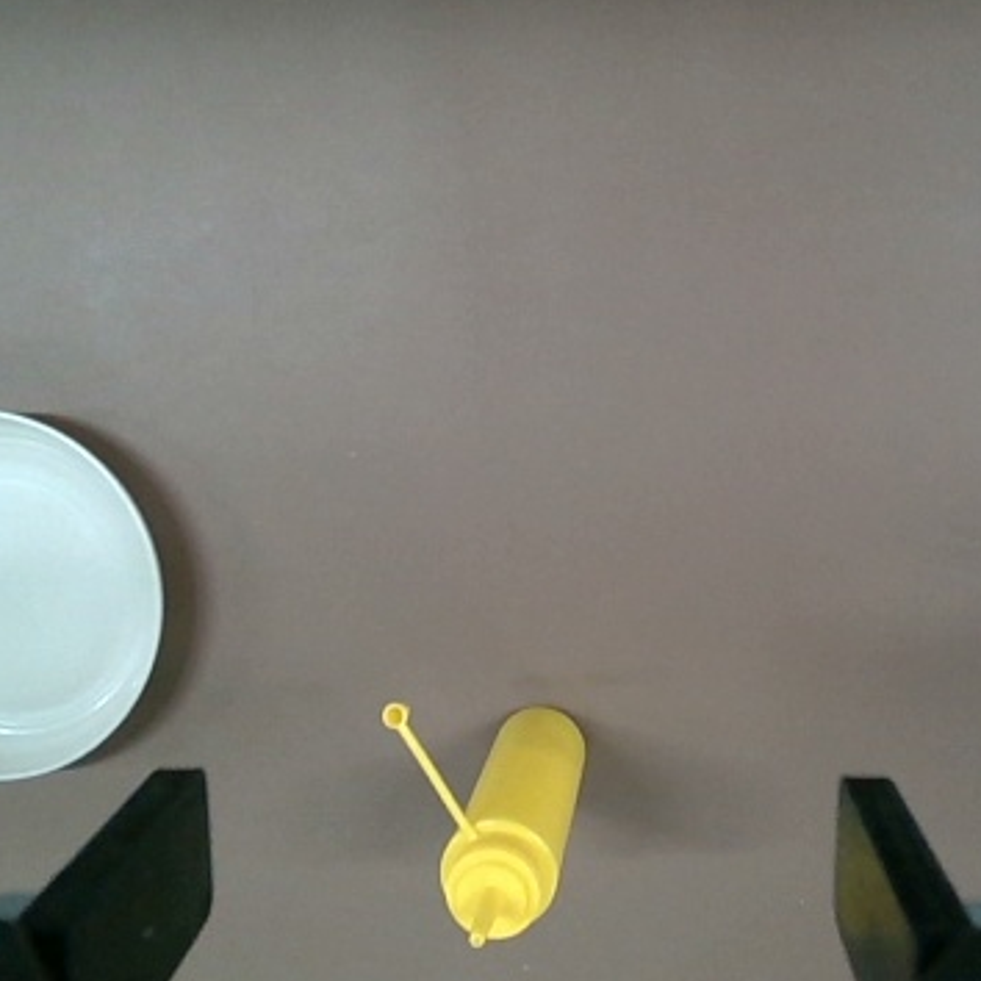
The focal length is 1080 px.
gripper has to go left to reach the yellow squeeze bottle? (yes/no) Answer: Yes
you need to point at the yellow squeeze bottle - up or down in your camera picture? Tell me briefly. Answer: Down from the camera's view.
